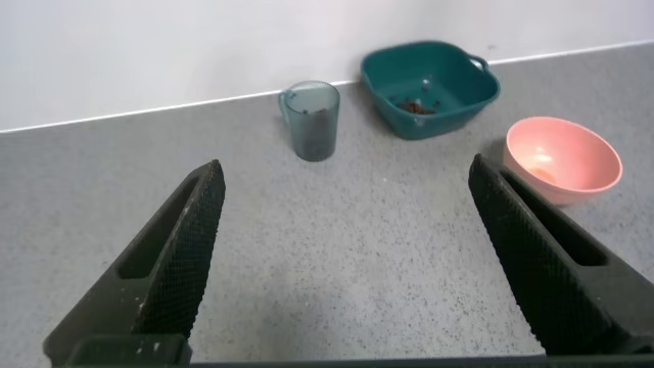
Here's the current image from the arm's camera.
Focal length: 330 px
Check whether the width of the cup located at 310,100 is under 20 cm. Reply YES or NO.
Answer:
YES.
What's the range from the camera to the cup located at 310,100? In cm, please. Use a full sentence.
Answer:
Measured from the camera, the cup located at 310,100 is 54.6 cm away.
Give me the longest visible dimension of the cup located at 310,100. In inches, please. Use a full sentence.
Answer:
The length of the cup located at 310,100 is about 5.1 in.
